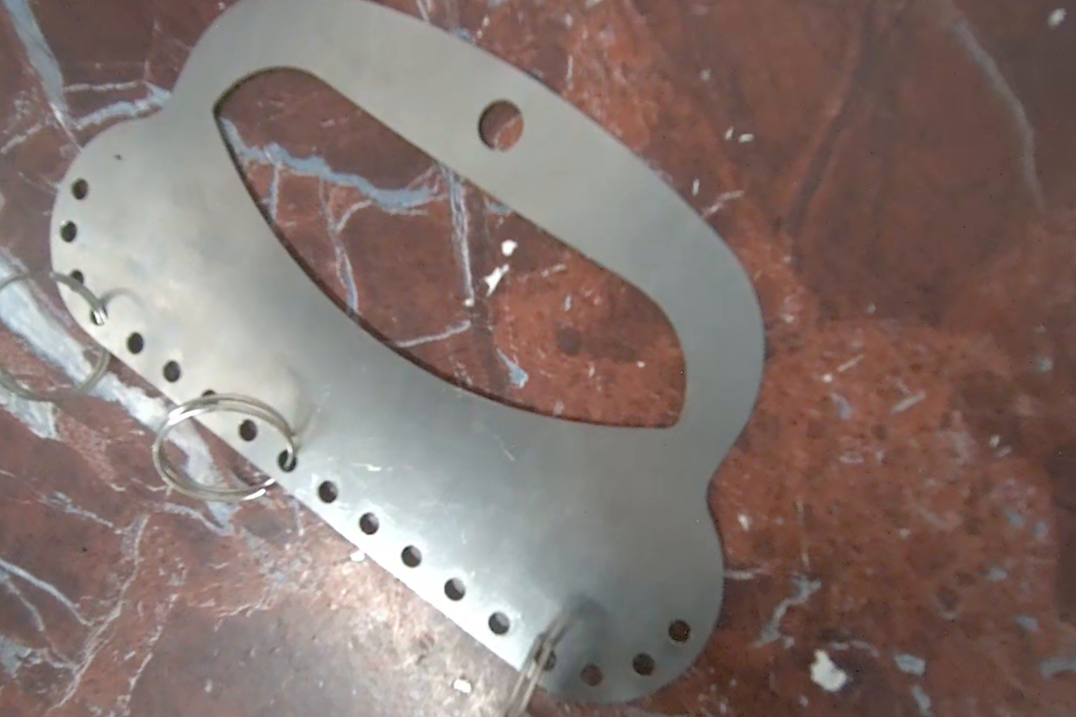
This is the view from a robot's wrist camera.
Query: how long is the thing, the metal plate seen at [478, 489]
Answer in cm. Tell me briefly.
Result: 13.8 cm end to end.
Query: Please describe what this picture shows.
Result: A flat, silver-coloured metal plate with a large handle-like opening, a row of small holes along one edge and several metal rings attached lies on a reddish-brown, marble-patterned surface with white and grey veins.
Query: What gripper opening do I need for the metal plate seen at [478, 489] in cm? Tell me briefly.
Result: Roughly 8.5 cm.
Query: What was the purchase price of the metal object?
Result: The photo cannot tell its price.
